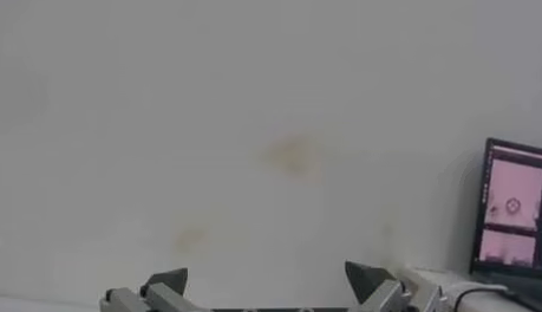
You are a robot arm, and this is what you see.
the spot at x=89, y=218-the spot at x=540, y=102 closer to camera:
the spot at x=89, y=218
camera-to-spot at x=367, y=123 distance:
717 millimeters
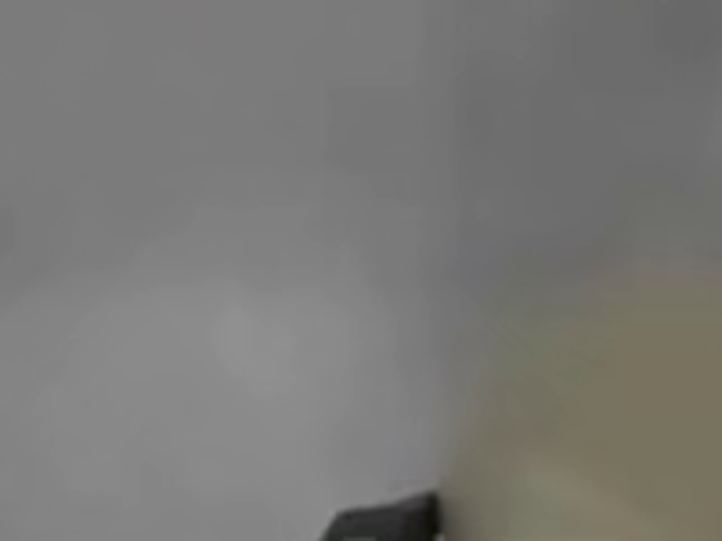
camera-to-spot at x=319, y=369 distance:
239 millimeters
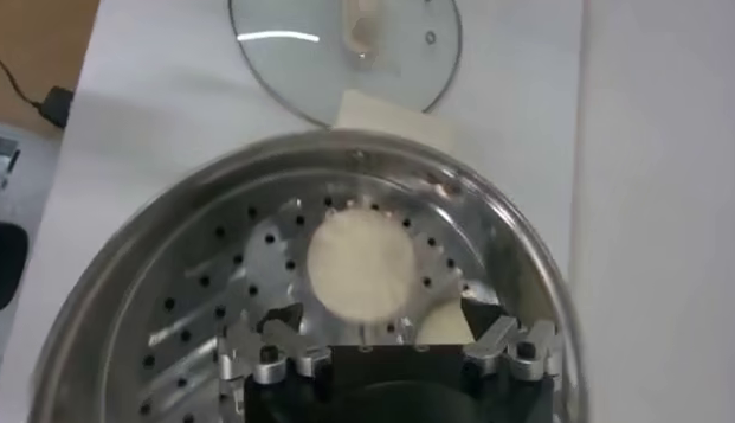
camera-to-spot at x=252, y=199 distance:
271 millimeters
